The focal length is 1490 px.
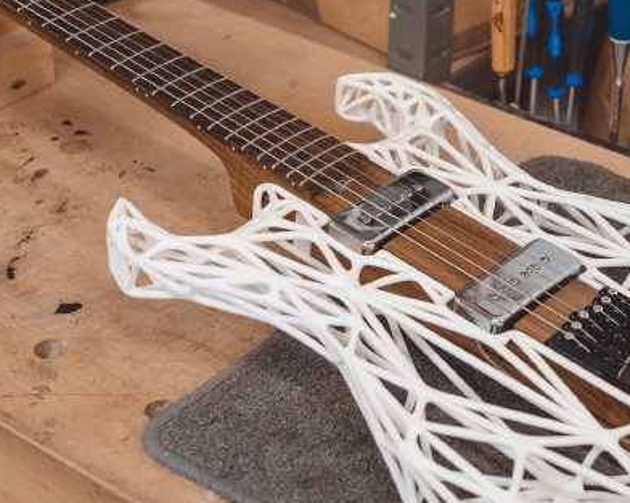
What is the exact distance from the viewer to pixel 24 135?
108 cm

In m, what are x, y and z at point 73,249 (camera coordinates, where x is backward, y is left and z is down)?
(-0.95, 0.15, 0.00)

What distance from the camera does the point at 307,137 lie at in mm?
933

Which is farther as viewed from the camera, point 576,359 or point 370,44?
point 370,44

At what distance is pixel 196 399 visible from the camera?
0.82 metres

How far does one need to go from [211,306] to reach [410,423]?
139 mm

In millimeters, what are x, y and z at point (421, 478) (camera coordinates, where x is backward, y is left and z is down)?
(-704, -51, 107)

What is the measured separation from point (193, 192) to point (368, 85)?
14 cm

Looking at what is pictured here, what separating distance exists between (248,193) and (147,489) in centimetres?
23

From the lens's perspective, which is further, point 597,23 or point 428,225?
point 597,23

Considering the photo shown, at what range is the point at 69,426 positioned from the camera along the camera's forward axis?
2.66 feet

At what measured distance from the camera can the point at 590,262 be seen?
0.83 m

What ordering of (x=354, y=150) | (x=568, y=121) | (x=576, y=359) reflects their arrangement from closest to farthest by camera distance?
(x=576, y=359), (x=354, y=150), (x=568, y=121)

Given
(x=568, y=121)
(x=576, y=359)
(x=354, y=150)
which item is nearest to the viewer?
(x=576, y=359)

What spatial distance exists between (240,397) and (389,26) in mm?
458

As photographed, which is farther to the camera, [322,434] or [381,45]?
[381,45]

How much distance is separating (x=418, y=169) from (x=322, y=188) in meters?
0.06

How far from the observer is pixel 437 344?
77 centimetres

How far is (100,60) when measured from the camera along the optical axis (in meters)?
0.98

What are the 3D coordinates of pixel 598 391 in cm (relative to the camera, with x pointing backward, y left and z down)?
(-74, -14, 7)

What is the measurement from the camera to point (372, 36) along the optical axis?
4.00 feet

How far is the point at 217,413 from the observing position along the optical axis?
2.65ft

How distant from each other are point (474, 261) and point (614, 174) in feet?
0.80
